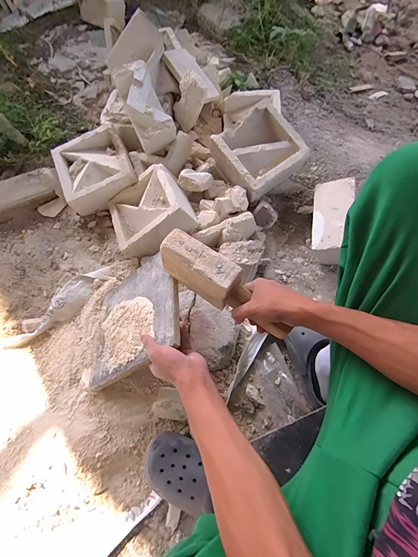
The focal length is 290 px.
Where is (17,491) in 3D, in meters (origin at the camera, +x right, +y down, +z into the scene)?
(-0.386, 0.430, 0.582)

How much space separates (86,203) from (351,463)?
32.06 inches

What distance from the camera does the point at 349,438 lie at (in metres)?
0.36

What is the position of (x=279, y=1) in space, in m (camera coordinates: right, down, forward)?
(0.281, -1.098, 1.143)

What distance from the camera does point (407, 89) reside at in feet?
4.40

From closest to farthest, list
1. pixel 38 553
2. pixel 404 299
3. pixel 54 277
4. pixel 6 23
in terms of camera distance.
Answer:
pixel 404 299
pixel 38 553
pixel 54 277
pixel 6 23

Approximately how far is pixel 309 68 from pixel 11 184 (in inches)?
44.00

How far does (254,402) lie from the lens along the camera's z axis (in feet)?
2.15

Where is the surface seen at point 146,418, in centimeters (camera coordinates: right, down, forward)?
(-13.1, 29.6, 60.8)

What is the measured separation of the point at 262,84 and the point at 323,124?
10.57 inches

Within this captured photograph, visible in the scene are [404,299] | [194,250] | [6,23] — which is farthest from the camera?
[6,23]

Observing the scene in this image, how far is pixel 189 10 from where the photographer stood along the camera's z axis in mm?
1267

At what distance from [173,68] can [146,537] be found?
1.21m

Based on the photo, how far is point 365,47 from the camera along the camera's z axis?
4.831 feet

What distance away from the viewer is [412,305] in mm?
377

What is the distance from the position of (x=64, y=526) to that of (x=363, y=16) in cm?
233.0

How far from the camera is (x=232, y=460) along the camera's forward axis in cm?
34.7

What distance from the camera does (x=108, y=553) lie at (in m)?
0.57

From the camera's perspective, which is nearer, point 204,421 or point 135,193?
point 204,421

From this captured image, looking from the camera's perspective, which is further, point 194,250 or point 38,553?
point 38,553

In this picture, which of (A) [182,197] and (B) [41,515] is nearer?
(B) [41,515]

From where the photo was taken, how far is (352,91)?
4.287 ft

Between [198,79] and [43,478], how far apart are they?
103.4cm
